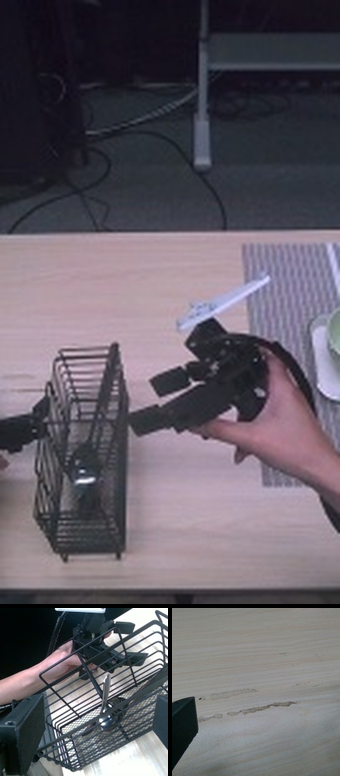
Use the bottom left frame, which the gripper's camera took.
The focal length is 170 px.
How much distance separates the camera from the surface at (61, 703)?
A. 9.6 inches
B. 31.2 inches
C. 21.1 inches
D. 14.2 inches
D
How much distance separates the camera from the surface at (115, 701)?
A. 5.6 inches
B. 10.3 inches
B
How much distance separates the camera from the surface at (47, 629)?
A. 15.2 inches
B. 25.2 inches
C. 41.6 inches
C
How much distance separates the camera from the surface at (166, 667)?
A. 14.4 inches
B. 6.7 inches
B
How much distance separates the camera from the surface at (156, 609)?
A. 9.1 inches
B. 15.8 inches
B
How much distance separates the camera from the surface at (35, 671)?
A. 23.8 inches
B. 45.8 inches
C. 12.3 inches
C
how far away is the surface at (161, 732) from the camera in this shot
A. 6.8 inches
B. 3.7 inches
B
